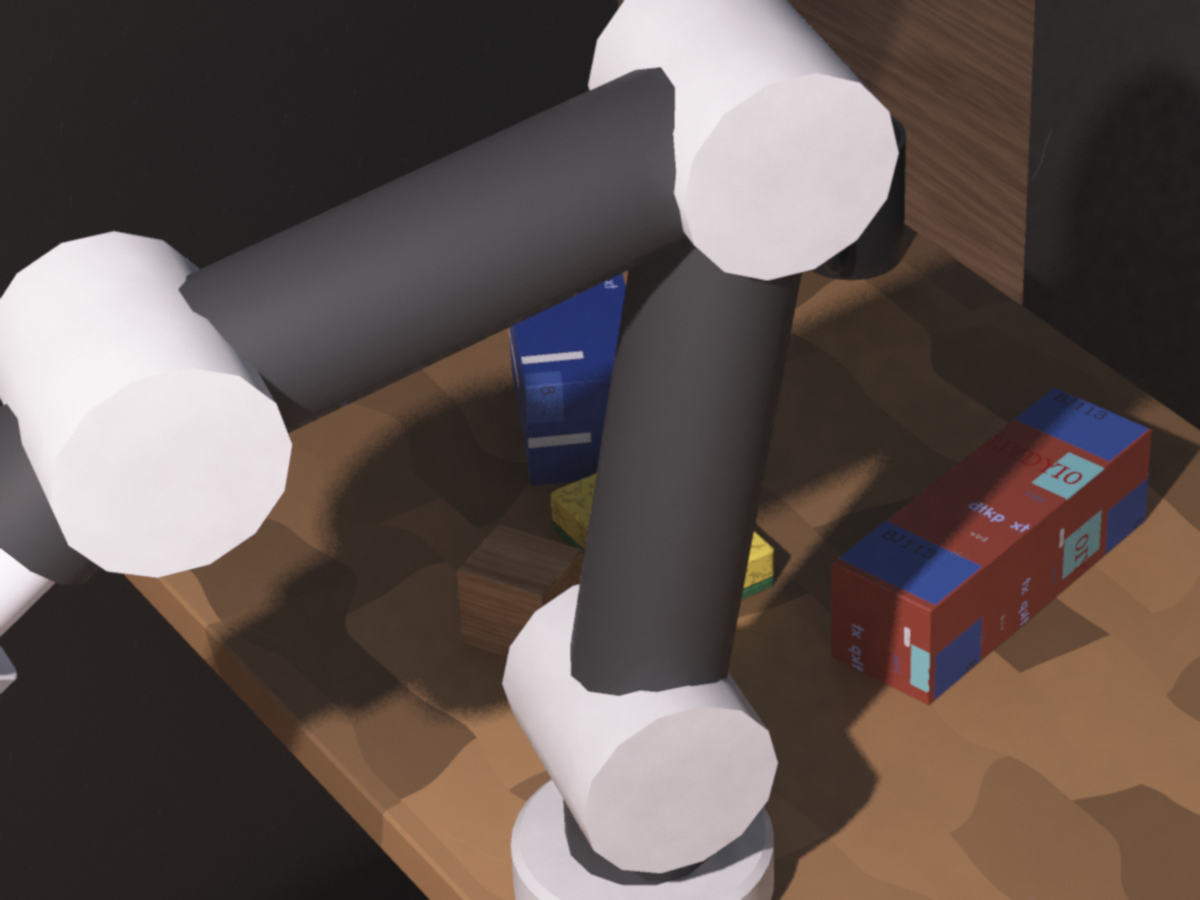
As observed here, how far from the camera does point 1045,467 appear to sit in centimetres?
192.8

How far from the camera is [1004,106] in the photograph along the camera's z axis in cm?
374.2

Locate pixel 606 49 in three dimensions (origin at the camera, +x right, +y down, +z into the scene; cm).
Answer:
(0.3, -17.2, 154.2)

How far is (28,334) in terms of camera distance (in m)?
1.430

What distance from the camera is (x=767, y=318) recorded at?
1555mm

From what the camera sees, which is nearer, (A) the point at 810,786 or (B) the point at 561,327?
(A) the point at 810,786

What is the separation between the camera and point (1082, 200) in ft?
7.833

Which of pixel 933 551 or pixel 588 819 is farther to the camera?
pixel 933 551

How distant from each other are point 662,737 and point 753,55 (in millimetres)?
338

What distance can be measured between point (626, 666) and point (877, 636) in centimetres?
26.1

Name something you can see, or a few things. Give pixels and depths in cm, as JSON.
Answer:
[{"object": "box", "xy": [988, 545], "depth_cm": 187.6}]

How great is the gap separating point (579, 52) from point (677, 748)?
36.29 inches

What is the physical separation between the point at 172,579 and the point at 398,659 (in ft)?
0.485

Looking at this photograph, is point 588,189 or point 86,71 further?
point 86,71

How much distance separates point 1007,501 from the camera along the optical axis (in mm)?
1906

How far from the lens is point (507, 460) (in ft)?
6.752

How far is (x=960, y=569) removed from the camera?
1.860 meters

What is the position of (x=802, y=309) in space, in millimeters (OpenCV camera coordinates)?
(122, -85, 2171)
